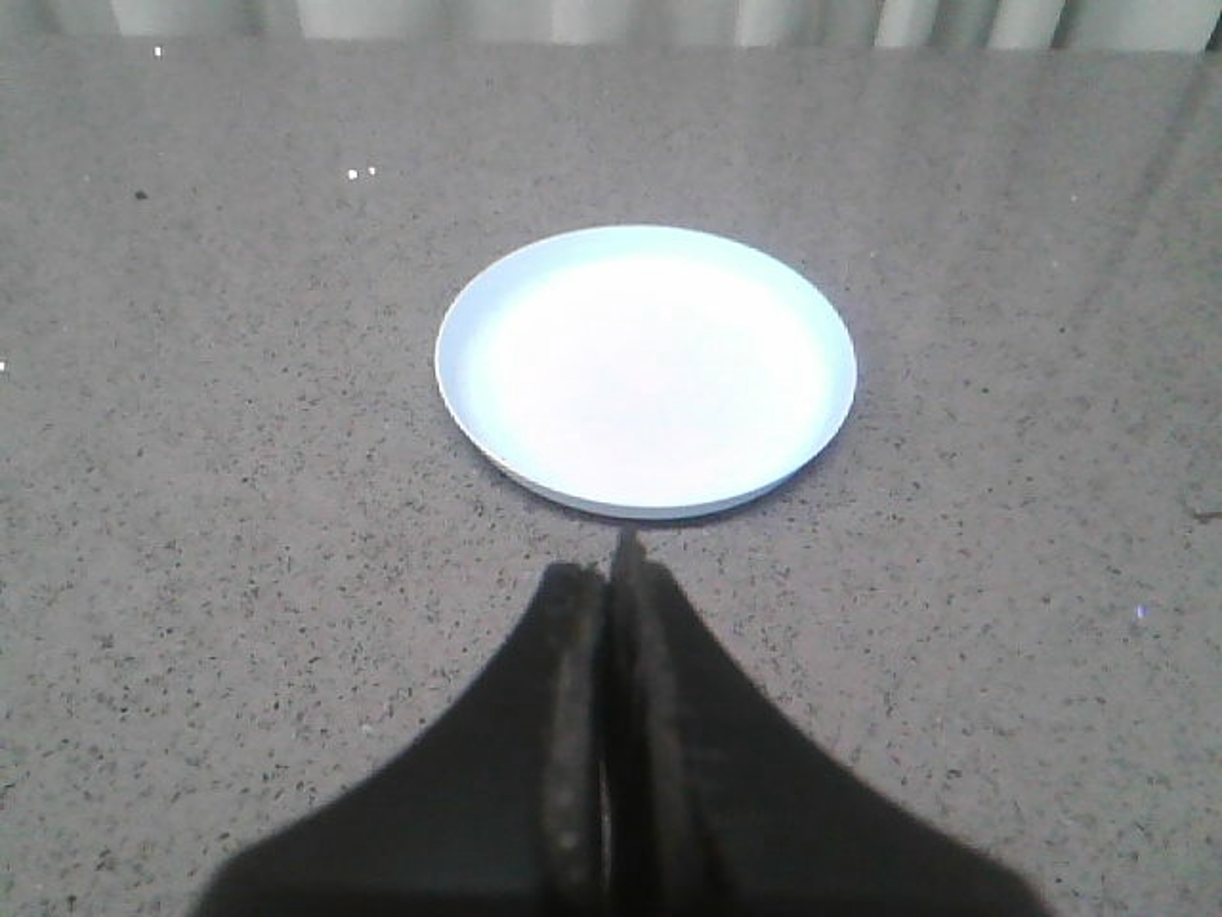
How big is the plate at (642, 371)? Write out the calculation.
Physical size: about 18.3 cm
Edges: (436, 372), (856, 372)
Apparent size = 856 - 436 = 420 px
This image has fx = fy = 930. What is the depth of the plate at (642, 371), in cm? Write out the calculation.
Depth = focal length * physical size / apparent size = 930 * 18.3 / 420 = 40.5 cm
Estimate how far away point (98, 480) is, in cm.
38.0
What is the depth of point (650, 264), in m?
0.48
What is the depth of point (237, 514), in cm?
36.9
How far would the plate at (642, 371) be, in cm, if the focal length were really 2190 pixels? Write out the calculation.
Depth = focal length * physical size / apparent size = 2190 * 18.3 / 420 = 95.4 cm
